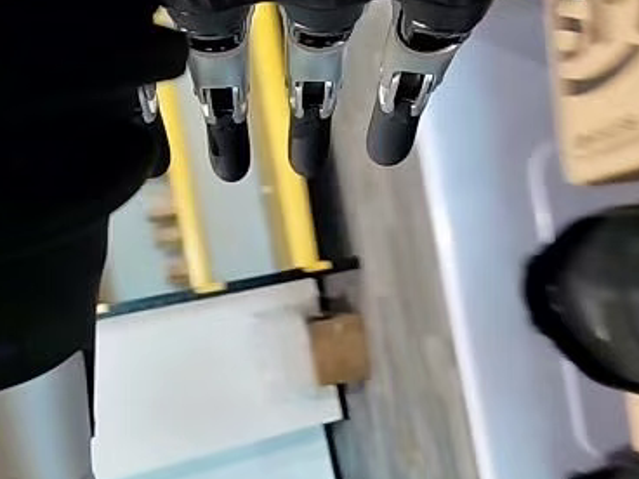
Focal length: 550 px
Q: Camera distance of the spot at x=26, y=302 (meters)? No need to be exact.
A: Estimated at 0.06 m.
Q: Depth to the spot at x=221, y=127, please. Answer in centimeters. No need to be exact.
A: Roughly 19 cm from the viewpoint.
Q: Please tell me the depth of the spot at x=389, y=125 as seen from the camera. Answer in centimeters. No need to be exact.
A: The depth is 17 cm.
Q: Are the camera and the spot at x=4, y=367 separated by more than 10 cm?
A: Nope.
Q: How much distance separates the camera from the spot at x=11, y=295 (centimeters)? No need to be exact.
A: The spot at x=11, y=295 sits about 6 cm away.
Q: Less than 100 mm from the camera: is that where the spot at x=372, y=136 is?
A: Nope.
